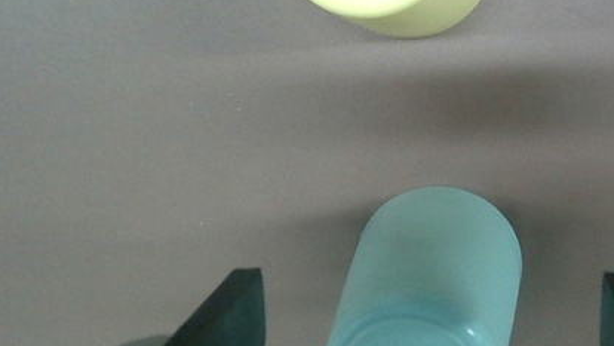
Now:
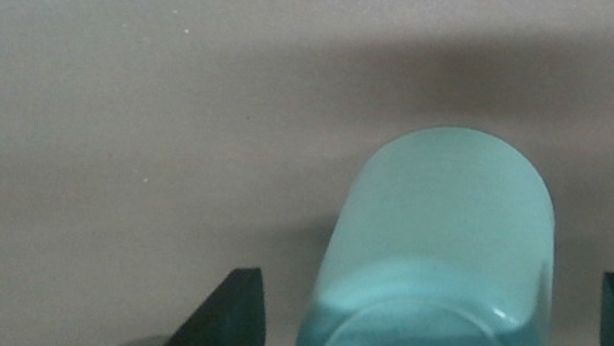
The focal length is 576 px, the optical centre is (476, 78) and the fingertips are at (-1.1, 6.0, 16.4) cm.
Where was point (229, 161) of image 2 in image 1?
[267, 209]
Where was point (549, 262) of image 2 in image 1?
[514, 291]
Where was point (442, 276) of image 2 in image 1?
[429, 304]
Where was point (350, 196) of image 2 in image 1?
[362, 240]
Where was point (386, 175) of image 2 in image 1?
[390, 225]
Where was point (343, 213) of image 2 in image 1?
[357, 251]
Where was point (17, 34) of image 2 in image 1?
[105, 109]
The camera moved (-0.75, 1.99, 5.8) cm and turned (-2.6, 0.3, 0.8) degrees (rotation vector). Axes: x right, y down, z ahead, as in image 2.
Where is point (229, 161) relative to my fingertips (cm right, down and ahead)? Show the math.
Match in image 1: (267, 209)
Lens distortion: small
Corrected for the turn = (267, 209) rotated by (2.6, -0.3, -0.8) degrees = (267, 185)
Parallax in x = 267 - 229 = 38 px
Pixels from centre = 267 - 476 = -209 px
Depth = (focal length · move right - pixels from centre · move ahead) / parallax = (576 · (-0.75) - (-209) · 5.8) / 38 = (-432 - (-1212.2)) / 38 = 780.2 / 38 = 20.5 cm
Right of the camera = (x - centre x) · depth / focal length = (229 - 476) · 20.5 / 576 = -8.8 cm
Down from the camera = (y - centre y) · depth / focal length = (161 - 78) · 20.5 / 576 = 3.0 cm
Offset = (right, down, depth) - fingertips = (-8.8, 3.0, 20.5) - (-1.1, 6.0, 16.4) = (-7.7, -3.0, 4.1) cm
Would closing now pinch that exact spot? no
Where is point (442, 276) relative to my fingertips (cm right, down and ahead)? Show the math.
Match in image 1: (429, 304)
Lens distortion: small, but the parallax is too slight for a reliable depth
Depth ≈ 11.9 cm
Right of the camera = (x - centre x) · depth / focal length = (442 - 476) · 11.9 / 576 = -0.7 cm
Down from the camera = (y - centre y) · depth / focal length = (276 - 78) · 11.9 / 576 = 4.1 cm
Offset = (right, down, depth) - fingertips = (-0.7, 4.1, 11.9) - (-1.1, 6.0, 16.4) = (0.4, -1.9, -4.5) cm
Would closing now pinch that exact spot? no
